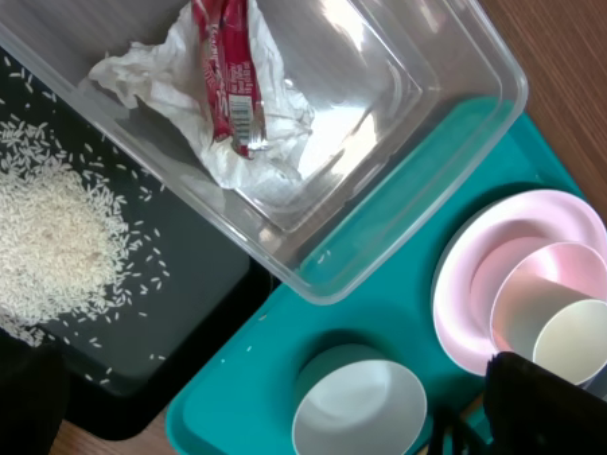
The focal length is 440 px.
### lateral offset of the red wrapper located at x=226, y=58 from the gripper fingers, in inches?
left: 1.3 inches

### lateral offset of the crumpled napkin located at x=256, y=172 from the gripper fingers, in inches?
left: 0.6 inches

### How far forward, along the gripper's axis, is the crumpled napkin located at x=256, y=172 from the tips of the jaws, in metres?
0.215 metres

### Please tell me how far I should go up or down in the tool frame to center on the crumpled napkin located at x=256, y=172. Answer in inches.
down: 1.4 inches

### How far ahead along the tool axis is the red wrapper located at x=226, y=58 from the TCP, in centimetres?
21.8 centimetres

